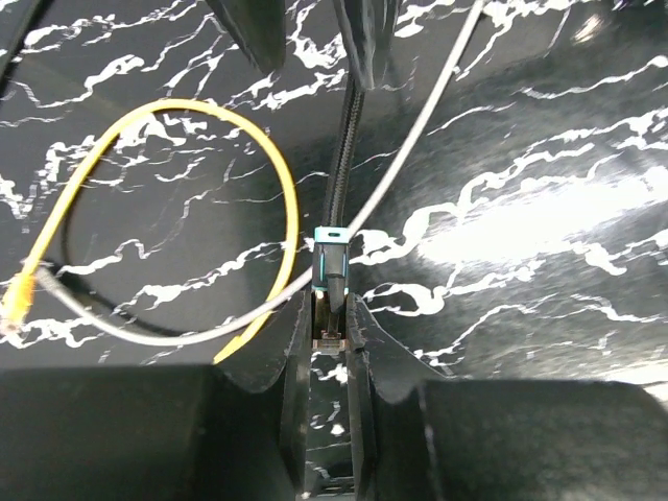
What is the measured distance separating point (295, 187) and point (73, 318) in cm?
20.2

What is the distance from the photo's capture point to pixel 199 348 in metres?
0.28

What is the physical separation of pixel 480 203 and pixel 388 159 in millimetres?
64

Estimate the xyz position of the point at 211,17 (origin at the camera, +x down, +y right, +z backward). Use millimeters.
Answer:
(-174, -91, -296)

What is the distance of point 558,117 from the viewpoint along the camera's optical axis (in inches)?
9.49

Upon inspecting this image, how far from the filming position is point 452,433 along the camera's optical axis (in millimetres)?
35

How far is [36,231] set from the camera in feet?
1.06

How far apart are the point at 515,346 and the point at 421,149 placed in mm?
133

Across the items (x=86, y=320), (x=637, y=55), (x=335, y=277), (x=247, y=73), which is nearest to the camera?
(x=335, y=277)

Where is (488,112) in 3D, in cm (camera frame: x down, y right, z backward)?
(-8.8, 9.5, -25.0)

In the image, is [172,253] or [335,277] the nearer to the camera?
[335,277]

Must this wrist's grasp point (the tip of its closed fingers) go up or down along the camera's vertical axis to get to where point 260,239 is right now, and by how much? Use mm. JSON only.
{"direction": "up", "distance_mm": 29}

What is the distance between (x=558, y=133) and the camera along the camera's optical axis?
0.24 meters

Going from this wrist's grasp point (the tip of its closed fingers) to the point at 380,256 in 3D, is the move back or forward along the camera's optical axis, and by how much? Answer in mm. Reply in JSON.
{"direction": "forward", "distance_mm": 111}

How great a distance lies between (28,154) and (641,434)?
1.358 feet

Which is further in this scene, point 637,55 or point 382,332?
point 637,55

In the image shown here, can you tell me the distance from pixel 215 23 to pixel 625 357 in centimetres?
34.6

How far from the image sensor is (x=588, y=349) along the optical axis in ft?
0.76

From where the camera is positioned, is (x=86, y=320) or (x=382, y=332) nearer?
(x=382, y=332)

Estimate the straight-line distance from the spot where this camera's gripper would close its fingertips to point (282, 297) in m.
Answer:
0.12

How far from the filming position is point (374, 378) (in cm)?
7.7

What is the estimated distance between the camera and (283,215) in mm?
276

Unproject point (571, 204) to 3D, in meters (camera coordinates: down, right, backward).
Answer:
(-0.030, 0.139, -0.237)

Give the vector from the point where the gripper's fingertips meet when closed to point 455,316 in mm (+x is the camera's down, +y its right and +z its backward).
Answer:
(19, 75, -99)

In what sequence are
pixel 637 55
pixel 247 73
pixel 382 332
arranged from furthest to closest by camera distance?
pixel 247 73
pixel 637 55
pixel 382 332

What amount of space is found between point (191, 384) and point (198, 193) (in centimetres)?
27.1

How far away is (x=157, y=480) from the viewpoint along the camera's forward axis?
0.03 meters
